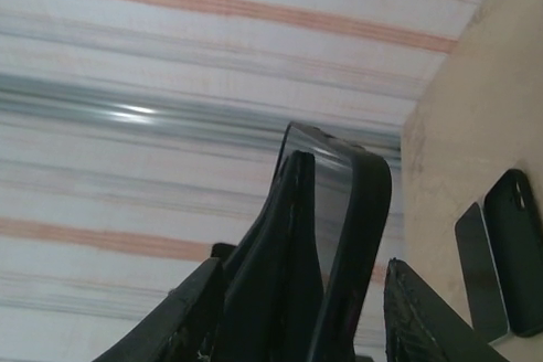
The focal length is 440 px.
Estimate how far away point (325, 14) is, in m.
0.634
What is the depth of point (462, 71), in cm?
61.4
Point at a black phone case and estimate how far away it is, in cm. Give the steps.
Position in the image: (533, 297)
Edge pixels: (503, 174), (542, 331)
Span in pixels = sqrt((542 - 503)^2 + (331 - 174)^2) = 162 px
Physical span ≈ 15.2 cm
Distance = focal length * physical span / span in pixels = 440 * 15.2 / 162 = 41.3 cm
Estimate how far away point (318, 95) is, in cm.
79.8
